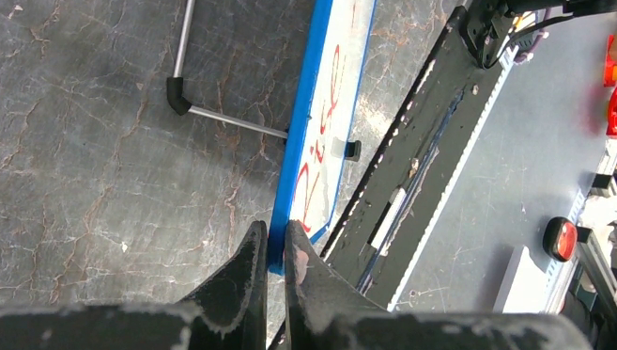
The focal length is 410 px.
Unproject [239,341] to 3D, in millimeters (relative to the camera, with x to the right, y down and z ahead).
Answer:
(-7, 17, 42)

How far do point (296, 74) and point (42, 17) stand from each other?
178 mm

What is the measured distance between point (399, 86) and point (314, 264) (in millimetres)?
343

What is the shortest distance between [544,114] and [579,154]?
6.64 inches

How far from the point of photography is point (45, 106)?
0.222 meters

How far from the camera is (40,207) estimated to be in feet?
0.743

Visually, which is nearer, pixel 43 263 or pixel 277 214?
pixel 277 214

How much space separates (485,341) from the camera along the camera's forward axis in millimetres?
33

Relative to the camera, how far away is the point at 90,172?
0.241 m

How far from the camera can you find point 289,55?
1.053ft

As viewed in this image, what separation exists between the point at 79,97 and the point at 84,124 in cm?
1.6

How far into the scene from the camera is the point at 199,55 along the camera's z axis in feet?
0.904

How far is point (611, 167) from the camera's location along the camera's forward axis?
33.05 inches

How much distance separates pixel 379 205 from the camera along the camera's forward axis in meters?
0.416

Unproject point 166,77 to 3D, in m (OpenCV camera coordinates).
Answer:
(-0.094, -0.064, 0.263)

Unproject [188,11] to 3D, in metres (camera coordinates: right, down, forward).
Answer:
(-0.080, -0.108, 0.265)

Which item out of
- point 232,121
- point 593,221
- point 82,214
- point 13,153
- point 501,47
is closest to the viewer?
point 13,153

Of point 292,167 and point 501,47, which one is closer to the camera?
point 292,167

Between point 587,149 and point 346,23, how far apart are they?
0.737 m

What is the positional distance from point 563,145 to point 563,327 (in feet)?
2.464

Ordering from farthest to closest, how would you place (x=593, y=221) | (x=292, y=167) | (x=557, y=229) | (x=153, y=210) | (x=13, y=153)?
1. (x=593, y=221)
2. (x=557, y=229)
3. (x=153, y=210)
4. (x=13, y=153)
5. (x=292, y=167)

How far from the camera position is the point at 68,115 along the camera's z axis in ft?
0.753

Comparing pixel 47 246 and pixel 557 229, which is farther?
pixel 557 229
